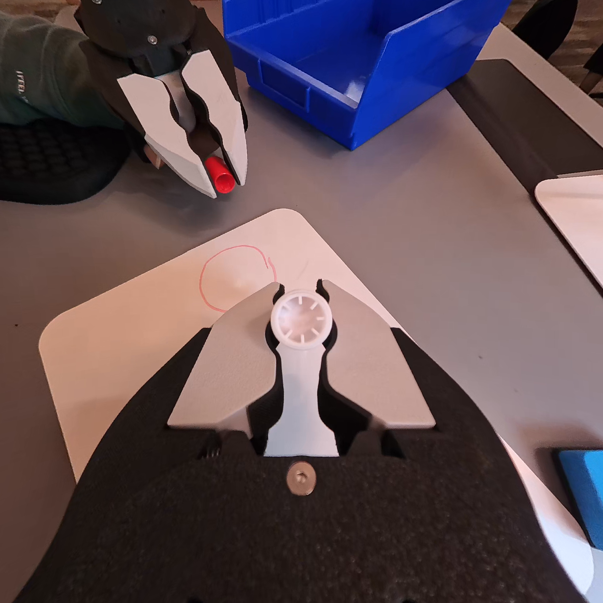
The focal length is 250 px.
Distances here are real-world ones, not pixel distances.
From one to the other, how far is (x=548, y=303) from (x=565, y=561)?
17.2 cm

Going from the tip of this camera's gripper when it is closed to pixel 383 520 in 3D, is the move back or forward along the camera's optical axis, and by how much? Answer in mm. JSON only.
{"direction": "back", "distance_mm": 100}

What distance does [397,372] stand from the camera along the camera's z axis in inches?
3.02

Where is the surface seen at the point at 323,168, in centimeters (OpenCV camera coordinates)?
(2.5, -14.6, 27.8)

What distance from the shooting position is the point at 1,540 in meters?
0.14

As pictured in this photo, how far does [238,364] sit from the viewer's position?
0.261 feet

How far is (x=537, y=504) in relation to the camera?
153mm

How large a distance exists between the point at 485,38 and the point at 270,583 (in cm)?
54.7

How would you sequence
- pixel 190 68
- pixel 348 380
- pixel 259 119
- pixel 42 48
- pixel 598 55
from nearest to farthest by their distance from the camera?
pixel 348 380
pixel 190 68
pixel 42 48
pixel 259 119
pixel 598 55

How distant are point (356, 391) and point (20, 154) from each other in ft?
1.23

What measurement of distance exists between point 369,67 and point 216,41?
29.7cm

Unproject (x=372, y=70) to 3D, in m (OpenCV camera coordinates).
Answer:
(0.060, -0.194, 0.212)

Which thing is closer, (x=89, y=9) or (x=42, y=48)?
(x=89, y=9)

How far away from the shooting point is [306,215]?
9.74 inches

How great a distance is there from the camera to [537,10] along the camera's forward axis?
1525mm

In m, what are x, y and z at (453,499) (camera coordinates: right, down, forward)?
(0.028, 0.036, 0.047)

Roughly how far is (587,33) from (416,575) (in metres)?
4.20

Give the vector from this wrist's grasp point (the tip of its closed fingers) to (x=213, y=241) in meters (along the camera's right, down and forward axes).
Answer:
(-0.079, -0.046, 0.085)

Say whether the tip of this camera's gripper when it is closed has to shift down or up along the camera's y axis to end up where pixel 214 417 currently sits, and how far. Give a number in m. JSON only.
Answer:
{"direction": "down", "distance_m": 0.038}

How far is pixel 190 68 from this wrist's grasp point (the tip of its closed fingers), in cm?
17.6

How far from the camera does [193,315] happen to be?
0.650ft

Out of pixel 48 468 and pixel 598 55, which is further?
pixel 598 55

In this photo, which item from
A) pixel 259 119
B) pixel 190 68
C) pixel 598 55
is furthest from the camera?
pixel 598 55

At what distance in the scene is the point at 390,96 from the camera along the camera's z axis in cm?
26.2

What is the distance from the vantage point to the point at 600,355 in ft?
0.64

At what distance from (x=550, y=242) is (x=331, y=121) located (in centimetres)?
24.8
